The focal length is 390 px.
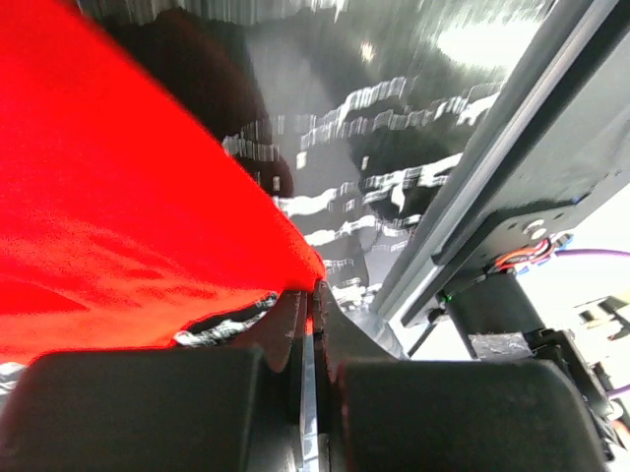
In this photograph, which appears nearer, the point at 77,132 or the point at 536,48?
the point at 77,132

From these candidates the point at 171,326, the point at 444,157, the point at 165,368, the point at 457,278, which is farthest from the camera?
the point at 457,278

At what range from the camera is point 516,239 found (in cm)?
28.7

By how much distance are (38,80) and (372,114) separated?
10.2cm

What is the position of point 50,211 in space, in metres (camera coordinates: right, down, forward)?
(-0.091, -0.009, 0.130)

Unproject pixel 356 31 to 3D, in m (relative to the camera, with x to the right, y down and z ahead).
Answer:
(0.012, -0.061, 0.112)

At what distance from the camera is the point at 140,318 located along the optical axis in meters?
0.205

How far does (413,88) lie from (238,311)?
0.175m

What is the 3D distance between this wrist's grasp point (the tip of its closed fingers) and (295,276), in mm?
8

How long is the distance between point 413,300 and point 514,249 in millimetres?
99

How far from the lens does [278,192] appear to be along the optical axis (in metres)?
0.164

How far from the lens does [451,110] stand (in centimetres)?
15.4

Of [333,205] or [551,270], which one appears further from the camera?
[551,270]

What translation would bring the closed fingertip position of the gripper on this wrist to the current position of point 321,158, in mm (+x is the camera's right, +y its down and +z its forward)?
(4, -52, 5)

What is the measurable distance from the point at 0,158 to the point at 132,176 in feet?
0.113

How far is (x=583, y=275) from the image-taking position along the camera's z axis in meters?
0.498

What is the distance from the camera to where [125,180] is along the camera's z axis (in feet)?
0.399

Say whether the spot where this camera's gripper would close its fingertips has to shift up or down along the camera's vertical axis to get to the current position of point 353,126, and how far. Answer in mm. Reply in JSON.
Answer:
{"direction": "up", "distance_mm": 62}

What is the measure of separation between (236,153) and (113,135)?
42 mm

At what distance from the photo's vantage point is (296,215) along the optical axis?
0.601ft

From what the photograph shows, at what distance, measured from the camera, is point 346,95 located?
131mm

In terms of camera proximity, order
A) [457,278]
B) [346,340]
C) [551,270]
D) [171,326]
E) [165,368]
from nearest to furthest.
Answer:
[165,368]
[346,340]
[171,326]
[457,278]
[551,270]

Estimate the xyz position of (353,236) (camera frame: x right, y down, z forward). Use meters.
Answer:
(0.021, -0.002, 0.218)

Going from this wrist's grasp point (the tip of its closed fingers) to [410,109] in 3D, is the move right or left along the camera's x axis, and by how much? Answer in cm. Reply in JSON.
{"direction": "right", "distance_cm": 3.8}

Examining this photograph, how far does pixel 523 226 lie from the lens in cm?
27.6

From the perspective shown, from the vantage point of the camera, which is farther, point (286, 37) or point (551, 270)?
point (551, 270)
